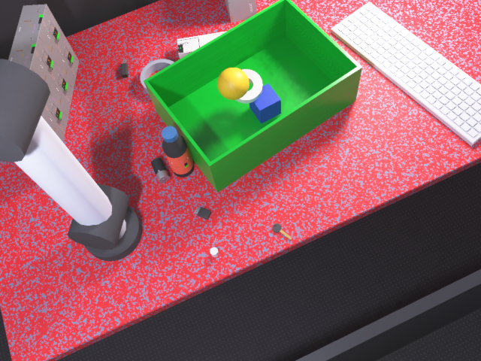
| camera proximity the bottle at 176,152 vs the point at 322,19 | The bottle at 176,152. |
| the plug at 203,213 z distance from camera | 104.7 cm. |
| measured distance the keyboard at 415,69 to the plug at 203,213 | 58.3 cm. |
